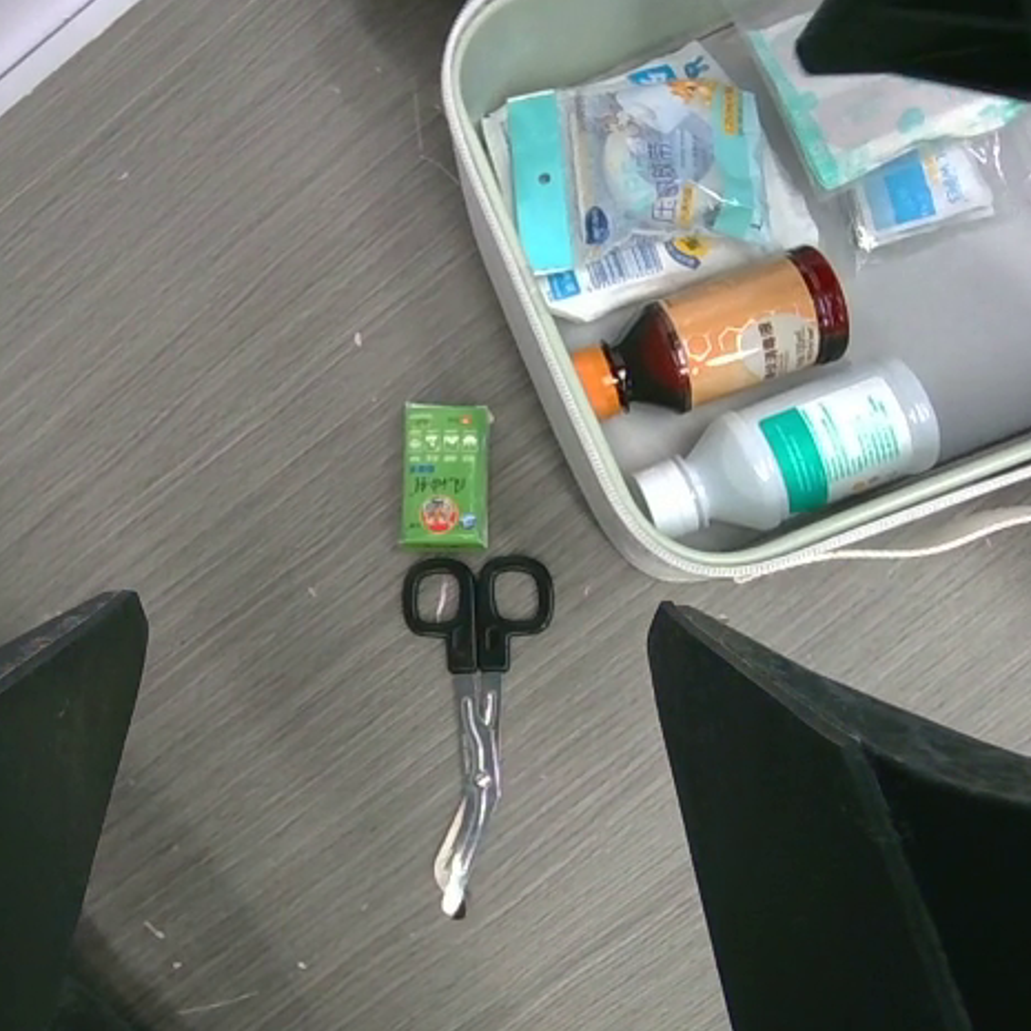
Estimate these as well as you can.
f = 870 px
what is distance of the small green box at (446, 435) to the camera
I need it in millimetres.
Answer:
354
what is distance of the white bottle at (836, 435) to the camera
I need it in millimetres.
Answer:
294
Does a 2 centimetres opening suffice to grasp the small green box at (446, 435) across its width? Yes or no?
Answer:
No
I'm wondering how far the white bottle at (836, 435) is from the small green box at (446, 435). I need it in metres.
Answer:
0.143
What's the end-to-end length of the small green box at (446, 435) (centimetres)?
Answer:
5.7
